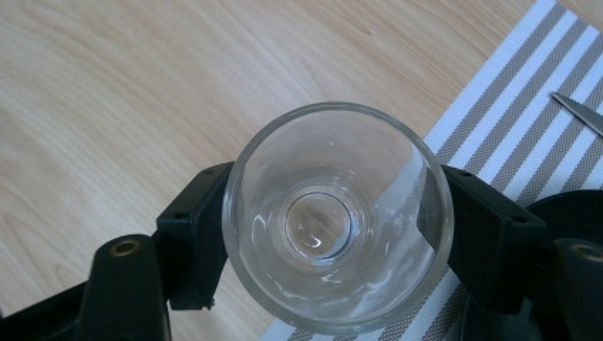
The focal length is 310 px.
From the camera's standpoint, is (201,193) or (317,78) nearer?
(201,193)

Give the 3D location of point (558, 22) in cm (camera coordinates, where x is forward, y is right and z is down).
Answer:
(27.3, 22.8, -13.2)

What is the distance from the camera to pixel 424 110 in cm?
24.4

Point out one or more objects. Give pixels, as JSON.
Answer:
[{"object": "upright glass", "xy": [339, 219]}]

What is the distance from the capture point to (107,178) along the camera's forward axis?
0.22m

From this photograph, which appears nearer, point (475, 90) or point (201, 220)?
point (201, 220)

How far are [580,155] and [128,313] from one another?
317 millimetres

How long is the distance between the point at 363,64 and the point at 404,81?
36 millimetres

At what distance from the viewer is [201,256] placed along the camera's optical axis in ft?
0.24

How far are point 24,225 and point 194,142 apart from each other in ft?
0.40

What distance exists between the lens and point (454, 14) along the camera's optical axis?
268mm

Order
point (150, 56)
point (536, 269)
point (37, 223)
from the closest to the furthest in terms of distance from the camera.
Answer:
point (536, 269), point (37, 223), point (150, 56)

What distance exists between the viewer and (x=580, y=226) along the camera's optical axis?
218 mm

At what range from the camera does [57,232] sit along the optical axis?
0.677ft

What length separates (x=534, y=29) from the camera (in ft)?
0.88

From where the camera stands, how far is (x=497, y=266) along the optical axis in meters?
0.07

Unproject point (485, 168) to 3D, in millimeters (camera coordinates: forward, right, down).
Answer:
(235, 141, -1)

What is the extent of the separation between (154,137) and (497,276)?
8.78 inches
